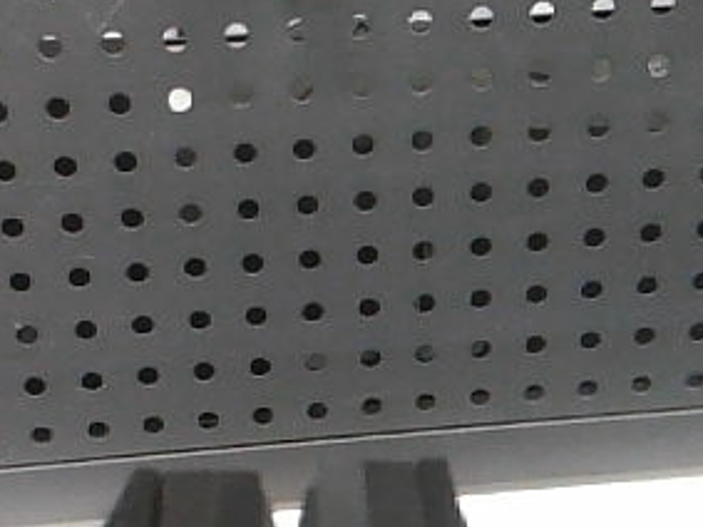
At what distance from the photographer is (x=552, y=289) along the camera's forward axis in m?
0.352

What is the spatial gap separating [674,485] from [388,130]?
144 mm

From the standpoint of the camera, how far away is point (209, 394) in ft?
1.157

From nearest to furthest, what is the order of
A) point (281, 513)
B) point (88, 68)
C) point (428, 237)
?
point (88, 68)
point (428, 237)
point (281, 513)

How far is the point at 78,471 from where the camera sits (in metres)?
0.356

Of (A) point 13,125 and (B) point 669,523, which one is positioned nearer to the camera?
(A) point 13,125

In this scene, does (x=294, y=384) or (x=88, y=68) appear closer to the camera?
(x=88, y=68)

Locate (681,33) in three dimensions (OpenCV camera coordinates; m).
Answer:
(0.087, -0.061, 0.331)

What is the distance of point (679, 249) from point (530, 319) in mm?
46

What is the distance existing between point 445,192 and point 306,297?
49mm

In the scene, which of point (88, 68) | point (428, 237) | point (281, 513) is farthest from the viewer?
point (281, 513)

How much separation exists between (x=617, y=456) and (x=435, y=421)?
0.057 meters

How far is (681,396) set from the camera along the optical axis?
1.214ft

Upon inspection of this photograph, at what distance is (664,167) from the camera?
343 mm

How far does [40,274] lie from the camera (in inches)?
13.08

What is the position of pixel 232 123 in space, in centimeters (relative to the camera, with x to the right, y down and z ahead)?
(-3.2, -3.7, 32.4)

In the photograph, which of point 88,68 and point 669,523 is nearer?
point 88,68

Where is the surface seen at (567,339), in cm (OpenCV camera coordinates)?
(6.2, 2.2, 35.8)

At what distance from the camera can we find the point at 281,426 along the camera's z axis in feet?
1.177

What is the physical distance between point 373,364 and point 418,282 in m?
0.029

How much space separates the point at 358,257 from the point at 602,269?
69 mm

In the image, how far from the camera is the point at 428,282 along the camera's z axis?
13.67 inches

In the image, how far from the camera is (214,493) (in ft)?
0.343
